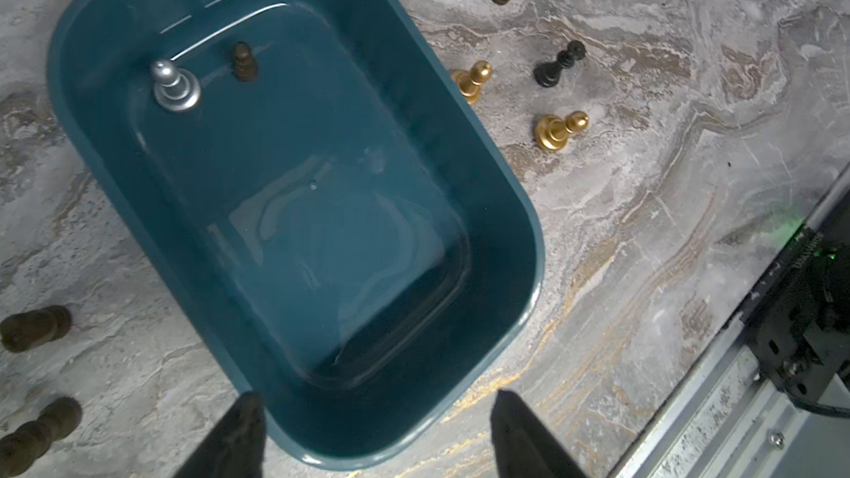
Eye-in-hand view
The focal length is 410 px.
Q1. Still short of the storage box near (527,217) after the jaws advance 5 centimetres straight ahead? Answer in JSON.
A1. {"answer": true}

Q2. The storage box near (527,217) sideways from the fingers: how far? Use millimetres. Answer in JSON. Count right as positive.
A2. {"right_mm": 76}

